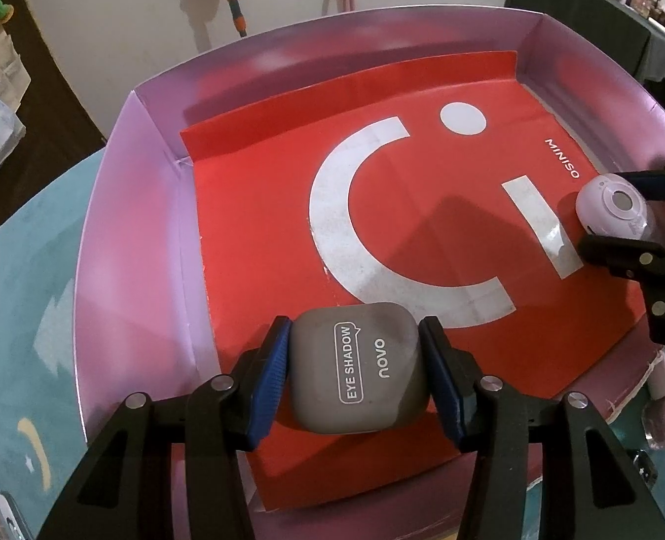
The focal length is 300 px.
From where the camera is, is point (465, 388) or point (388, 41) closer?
point (465, 388)

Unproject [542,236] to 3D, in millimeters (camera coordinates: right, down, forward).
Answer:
(113, -16, 135)

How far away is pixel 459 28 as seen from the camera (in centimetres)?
14.8

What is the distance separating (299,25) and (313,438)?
0.681 ft

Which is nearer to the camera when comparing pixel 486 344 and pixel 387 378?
pixel 387 378

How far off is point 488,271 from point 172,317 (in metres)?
0.15

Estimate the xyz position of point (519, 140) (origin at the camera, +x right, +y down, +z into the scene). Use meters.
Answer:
(0.123, -0.084, 0.160)

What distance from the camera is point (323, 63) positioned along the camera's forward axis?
0.16 meters

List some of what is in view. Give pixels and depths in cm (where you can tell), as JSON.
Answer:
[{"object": "red liner", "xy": [258, 228], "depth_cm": 15.6}, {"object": "shallow pink box", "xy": [125, 208], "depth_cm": 11.1}, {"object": "grey case", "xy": [359, 366], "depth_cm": 10.1}, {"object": "dark cluttered table", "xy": [603, 11]}, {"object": "rounded lilac case", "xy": [613, 203], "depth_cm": 10.8}]

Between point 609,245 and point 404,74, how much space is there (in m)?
0.16

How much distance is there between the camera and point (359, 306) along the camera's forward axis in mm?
115

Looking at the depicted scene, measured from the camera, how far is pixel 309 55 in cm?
14.9

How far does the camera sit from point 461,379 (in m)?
0.08

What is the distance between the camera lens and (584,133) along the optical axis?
160 mm

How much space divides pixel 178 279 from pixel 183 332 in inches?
1.10

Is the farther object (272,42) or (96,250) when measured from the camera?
(272,42)

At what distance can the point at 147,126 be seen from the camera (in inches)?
5.56

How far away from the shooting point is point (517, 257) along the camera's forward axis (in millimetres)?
133
